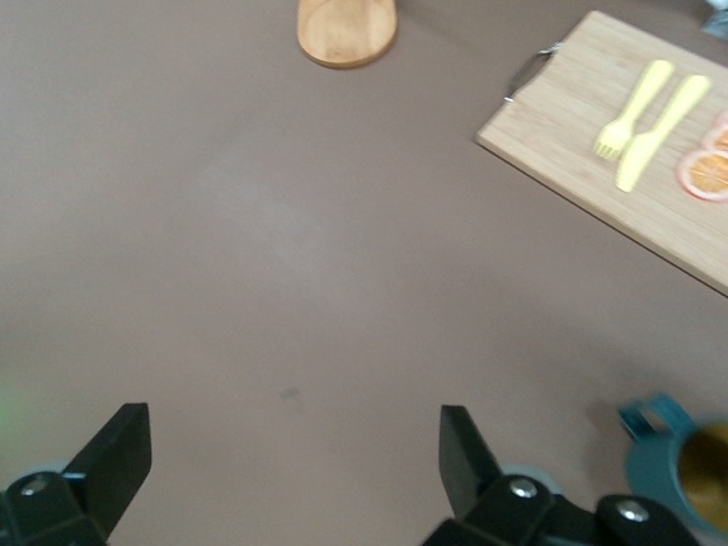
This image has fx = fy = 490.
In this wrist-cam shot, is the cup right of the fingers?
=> Yes
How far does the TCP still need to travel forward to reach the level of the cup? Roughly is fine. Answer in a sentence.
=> The fingertips would draw even with the cup after a forward move of 8 inches.
